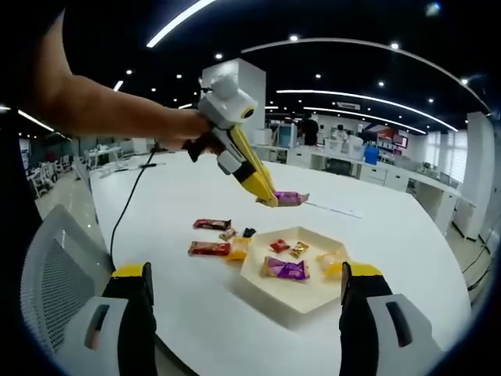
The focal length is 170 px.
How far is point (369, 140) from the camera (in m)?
4.360
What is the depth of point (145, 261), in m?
0.271
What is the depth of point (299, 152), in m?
2.390
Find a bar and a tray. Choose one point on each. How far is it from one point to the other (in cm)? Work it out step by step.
Bar: at (290, 198), depth ~ 25.6 cm
Tray: at (293, 294), depth ~ 22.1 cm
Difference in the image plane ~ 15.4 cm
Depth difference = 25.6 - 22.1 = 3.5 cm
Straight-line distance = sqrt(difference in the image plane**2 + depth difference**2) = sqrt(15.4**2 + 3.5**2) = 15.8 cm
